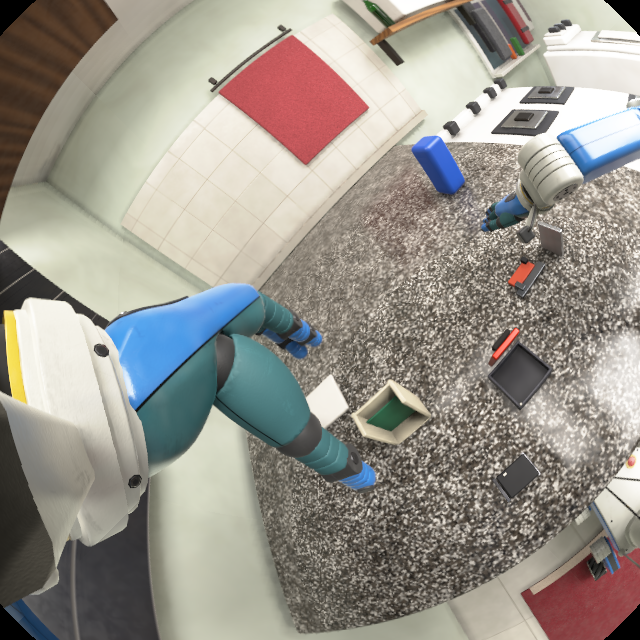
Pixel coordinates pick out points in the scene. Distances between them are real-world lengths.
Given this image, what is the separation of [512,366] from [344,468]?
431 mm

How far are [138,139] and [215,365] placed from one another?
171.4 centimetres

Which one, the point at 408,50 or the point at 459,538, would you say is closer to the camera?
the point at 459,538

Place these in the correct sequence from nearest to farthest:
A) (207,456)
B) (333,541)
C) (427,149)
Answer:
(333,541)
(427,149)
(207,456)

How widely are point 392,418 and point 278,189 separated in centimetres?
139.3

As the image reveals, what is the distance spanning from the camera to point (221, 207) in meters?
1.334

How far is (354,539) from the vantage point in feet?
1.306

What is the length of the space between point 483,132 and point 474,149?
0.693 ft

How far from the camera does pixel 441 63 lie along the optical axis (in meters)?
1.129

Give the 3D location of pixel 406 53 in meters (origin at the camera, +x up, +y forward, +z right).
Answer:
(1.916, 1.060, 0.622)

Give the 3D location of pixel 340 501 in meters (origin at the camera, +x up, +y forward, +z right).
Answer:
(-0.405, 0.476, 0.046)

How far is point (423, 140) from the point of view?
62.0cm

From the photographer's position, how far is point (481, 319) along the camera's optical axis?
1.544ft

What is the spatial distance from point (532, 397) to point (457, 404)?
0.485ft

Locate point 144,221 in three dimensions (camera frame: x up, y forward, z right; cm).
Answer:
(58.3, 120.4, -103.9)

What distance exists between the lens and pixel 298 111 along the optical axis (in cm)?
113.8

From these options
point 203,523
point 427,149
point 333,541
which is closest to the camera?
point 333,541

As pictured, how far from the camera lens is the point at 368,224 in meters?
0.987

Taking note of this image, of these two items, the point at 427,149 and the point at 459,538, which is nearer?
the point at 459,538

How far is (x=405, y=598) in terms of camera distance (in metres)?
0.251

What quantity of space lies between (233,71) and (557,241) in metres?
1.634

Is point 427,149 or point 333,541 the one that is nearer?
point 333,541

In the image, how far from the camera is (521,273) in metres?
0.426
